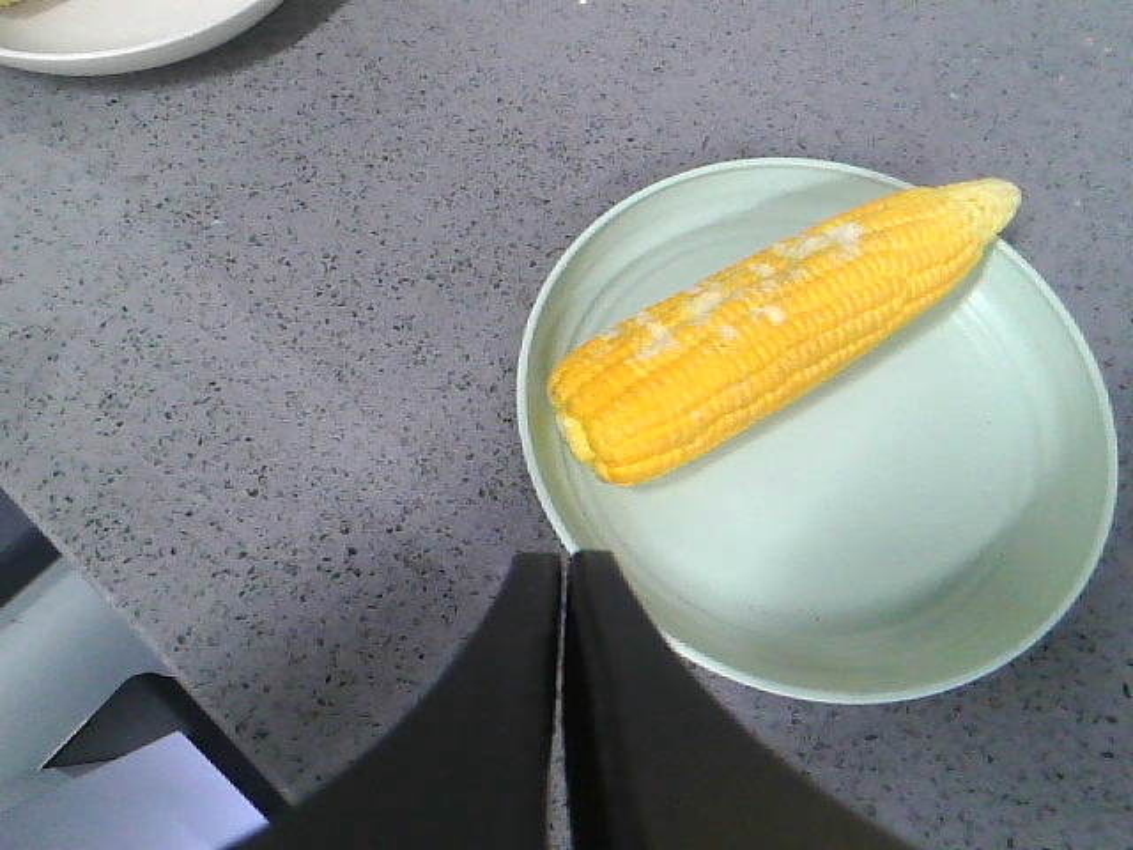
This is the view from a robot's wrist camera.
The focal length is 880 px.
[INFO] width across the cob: 5 centimeters.
